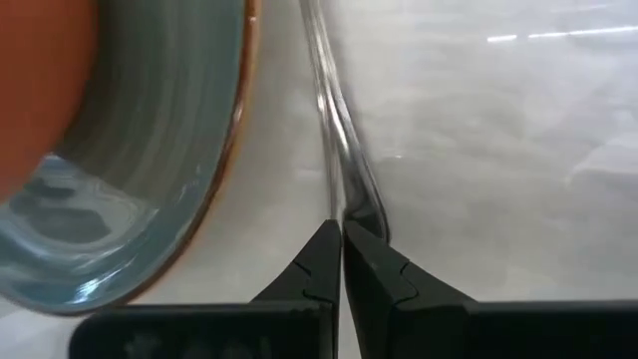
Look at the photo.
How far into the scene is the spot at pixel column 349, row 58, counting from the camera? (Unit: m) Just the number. 0.10
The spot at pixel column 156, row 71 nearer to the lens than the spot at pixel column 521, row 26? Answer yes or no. No.
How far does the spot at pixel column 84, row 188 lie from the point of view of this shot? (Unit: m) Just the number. 0.14
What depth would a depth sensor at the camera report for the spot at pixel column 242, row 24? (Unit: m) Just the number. 0.11
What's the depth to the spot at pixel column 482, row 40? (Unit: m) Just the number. 0.09
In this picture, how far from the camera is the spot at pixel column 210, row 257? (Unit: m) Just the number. 0.14
